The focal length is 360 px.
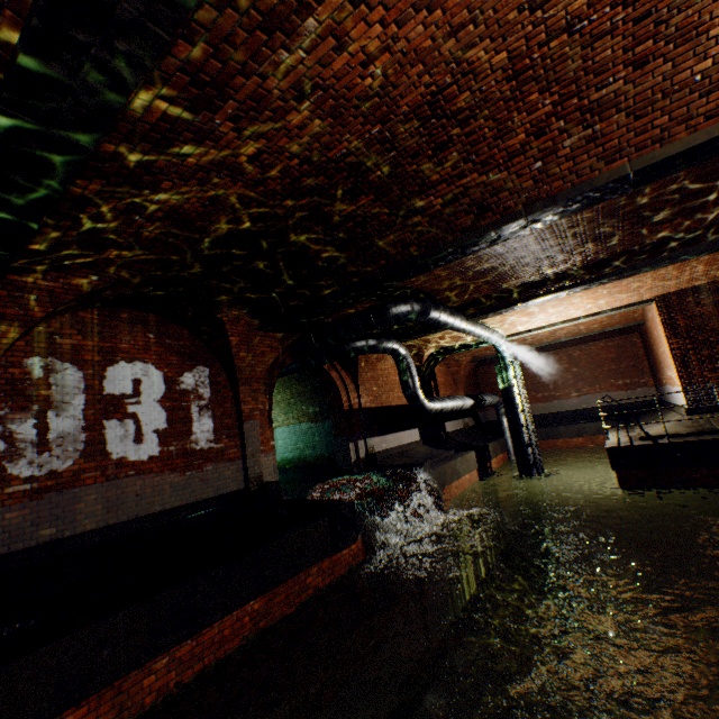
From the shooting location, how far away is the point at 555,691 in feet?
28.3

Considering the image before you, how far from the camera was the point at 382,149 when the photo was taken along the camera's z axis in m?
4.14

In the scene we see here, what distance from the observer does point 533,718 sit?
7867 mm

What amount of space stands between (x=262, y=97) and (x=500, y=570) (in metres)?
16.1

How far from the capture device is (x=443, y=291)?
9281mm

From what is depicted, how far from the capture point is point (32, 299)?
5.30m

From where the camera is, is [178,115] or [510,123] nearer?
[178,115]

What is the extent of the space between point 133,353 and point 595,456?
2154 cm

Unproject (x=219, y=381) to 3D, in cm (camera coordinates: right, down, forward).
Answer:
(-338, 53, 868)

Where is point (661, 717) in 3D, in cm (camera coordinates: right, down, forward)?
(636, 754, 758)

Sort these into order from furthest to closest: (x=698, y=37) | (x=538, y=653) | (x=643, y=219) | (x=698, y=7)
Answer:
(x=538, y=653) → (x=643, y=219) → (x=698, y=37) → (x=698, y=7)

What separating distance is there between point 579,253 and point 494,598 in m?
11.2

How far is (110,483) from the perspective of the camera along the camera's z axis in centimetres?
644

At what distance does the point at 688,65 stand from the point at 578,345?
21023 millimetres

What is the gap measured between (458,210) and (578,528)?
1926 centimetres

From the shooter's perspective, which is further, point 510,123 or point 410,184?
point 410,184

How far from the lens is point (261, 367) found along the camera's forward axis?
9.20m

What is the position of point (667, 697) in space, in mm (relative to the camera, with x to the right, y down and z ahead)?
(6772, 7413, 7895)

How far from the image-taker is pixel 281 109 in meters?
3.33

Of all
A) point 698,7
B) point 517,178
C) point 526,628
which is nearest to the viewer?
point 698,7

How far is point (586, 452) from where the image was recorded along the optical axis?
1938 centimetres

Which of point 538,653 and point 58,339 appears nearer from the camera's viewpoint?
point 58,339

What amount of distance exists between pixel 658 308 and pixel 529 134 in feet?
36.8
